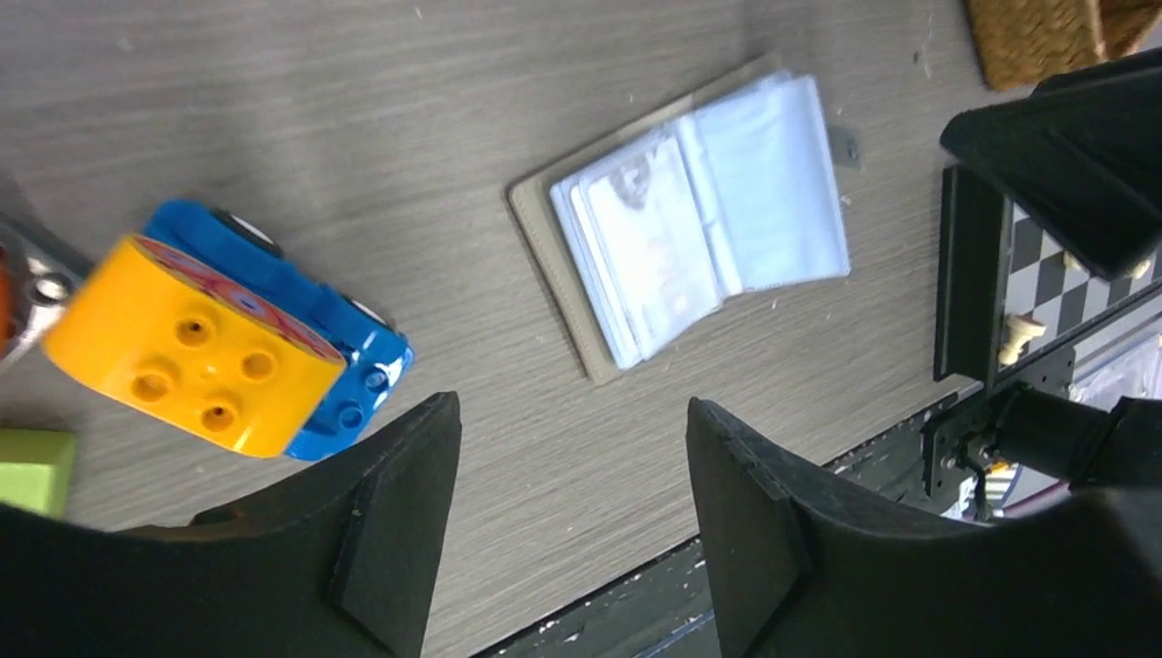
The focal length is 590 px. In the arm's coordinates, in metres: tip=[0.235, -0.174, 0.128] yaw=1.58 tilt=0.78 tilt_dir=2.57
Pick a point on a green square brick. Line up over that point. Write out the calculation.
Green square brick: pixel (37, 453)
Where the gripper would land: (440, 314)
Error right in the picture ≈ -0.133 m
Error up in the picture ≈ -0.027 m
Picture right, in the arm's axes = (cos(yaw), sin(yaw)) = (cos(1.58), sin(1.58)) = (-0.009, 1.000)
Picture up, in the arm's axes = (-sin(yaw), cos(yaw)) = (-1.000, -0.009)
Move = error right × picture right + error up × picture up = -0.133 × (-0.009, 1.000) + (-0.027) × (-1.000, -0.009) = (0.028, -0.133) m
New position = tip + move = (0.235, -0.174) + (0.028, -0.133) = (0.263, -0.307) m
Length of the move = √(0.028² + (-0.133)²) = 0.136 m
Already lined up (within 0.02 m)? 0.136 ≥ 0.02, so no
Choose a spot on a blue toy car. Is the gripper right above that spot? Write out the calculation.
Blue toy car: pixel (199, 229)
Where the gripper would land: (440, 314)
Error right in the picture ≈ -0.081 m
Error up in the picture ≈ 0.041 m
Picture right, in the arm's axes = (cos(yaw), sin(yaw)) = (cos(1.58), sin(1.58)) = (-0.009, 1.000)
Picture up, in the arm's axes = (-sin(yaw), cos(yaw)) = (-1.000, -0.009)
Move = error right × picture right + error up × picture up = -0.081 × (-0.009, 1.000) + 0.041 × (-1.000, -0.009) = (-0.040, -0.081) m
New position = tip + move = (0.235, -0.174) + (-0.040, -0.081) = (0.195, -0.255) m
Length of the move = √((-0.040)² + (-0.081)²) = 0.090 m
Lined up (within 0.02 m)? 0.090 ≥ 0.02, so no
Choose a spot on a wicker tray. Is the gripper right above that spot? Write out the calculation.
Wicker tray: pixel (1043, 37)
Where the gripper would land: (440, 314)
Error right in the picture ≈ 0.343 m
Error up in the picture ≈ 0.135 m
Picture right, in the arm's axes = (cos(yaw), sin(yaw)) = (cos(1.58), sin(1.58)) = (-0.009, 1.000)
Picture up, in the arm's axes = (-sin(yaw), cos(yaw)) = (-1.000, -0.009)
Move = error right × picture right + error up × picture up = 0.343 × (-0.009, 1.000) + 0.135 × (-1.000, -0.009) = (-0.138, 0.342) m
New position = tip + move = (0.235, -0.174) + (-0.138, 0.342) = (0.097, 0.168) m
Length of the move = √((-0.138)² + 0.342²) = 0.369 m
Lined up (within 0.02 m)? 0.369 ≥ 0.02, so no
